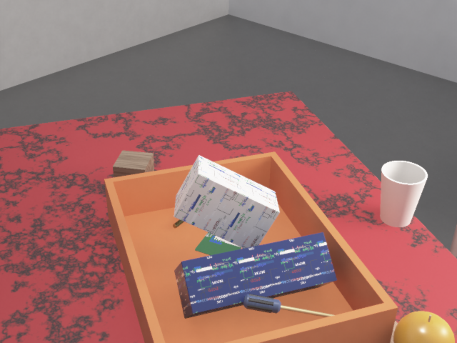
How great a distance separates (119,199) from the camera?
100.9cm

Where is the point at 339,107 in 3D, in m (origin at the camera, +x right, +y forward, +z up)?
(0.620, 3.418, 0.357)

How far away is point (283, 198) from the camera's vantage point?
103.9 cm

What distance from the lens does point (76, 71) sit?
12.403ft

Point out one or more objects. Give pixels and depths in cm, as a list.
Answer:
- cup [400, 194]: 97.9 cm
- box [253, 274]: 80.6 cm

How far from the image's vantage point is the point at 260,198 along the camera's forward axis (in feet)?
2.819

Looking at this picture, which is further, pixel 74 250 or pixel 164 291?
pixel 74 250

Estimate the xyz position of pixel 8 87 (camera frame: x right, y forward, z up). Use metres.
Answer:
(-1.283, 3.562, 0.489)

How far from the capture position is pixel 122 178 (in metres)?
0.997

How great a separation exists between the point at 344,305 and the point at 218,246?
0.219 m

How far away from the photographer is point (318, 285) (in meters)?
0.839

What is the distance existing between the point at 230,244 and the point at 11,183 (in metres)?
0.436

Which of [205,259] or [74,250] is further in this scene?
[74,250]

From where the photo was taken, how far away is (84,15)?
3.776 meters

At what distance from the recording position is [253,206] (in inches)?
33.36

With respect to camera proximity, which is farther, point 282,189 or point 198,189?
point 282,189

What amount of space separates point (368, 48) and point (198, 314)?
3.525m

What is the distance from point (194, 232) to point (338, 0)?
134.02 inches
